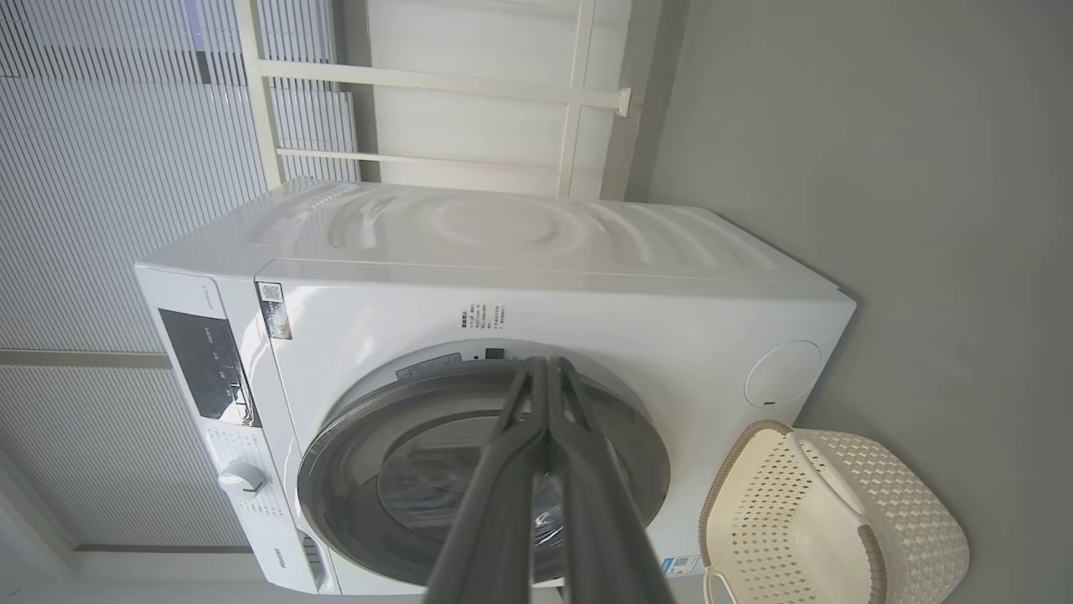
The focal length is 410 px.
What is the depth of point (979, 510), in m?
0.371
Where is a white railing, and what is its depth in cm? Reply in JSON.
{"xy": [575, 97], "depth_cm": 117.9}
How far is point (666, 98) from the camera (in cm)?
107.7
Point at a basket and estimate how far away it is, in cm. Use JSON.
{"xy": [828, 529], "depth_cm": 56.5}
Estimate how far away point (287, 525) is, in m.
0.604
